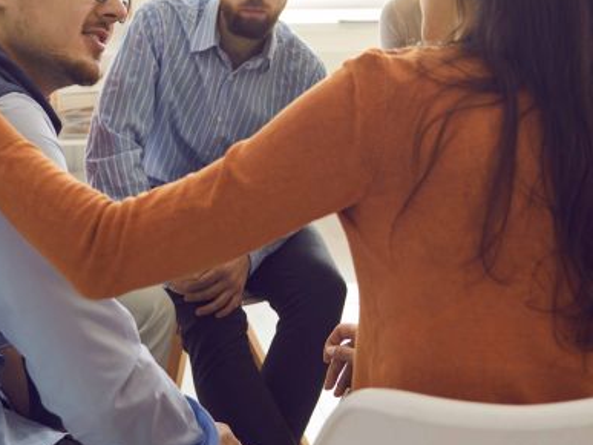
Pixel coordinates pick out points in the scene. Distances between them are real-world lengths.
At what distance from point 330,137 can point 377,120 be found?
0.05 meters

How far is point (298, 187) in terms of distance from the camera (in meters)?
1.06

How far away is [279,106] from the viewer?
9.29 feet

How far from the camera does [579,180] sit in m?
1.06

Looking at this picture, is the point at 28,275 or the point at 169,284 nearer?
the point at 28,275

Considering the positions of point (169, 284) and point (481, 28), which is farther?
point (169, 284)

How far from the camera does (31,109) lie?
4.35 ft

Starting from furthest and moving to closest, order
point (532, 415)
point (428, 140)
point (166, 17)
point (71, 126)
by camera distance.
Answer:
point (71, 126) > point (166, 17) > point (428, 140) > point (532, 415)

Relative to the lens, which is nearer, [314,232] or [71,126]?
[314,232]

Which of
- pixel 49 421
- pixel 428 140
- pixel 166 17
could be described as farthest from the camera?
pixel 166 17

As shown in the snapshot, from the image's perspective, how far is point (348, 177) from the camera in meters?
1.06

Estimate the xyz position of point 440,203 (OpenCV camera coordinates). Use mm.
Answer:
(135, -18, 1065)

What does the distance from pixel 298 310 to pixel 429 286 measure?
55.7 inches

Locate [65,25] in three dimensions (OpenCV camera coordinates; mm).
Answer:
(-318, -270, 1560)

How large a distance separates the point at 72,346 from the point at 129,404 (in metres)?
0.10

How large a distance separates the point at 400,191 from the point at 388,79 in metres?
0.11

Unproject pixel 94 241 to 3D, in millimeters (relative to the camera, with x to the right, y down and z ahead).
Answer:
(-199, 18, 1130)

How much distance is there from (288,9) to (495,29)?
4.45 m

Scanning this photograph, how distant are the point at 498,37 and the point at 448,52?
52 millimetres

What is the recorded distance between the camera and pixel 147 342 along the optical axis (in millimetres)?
2399

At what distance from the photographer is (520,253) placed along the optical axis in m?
1.07

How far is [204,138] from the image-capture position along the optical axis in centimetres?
277

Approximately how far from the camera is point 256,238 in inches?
43.2
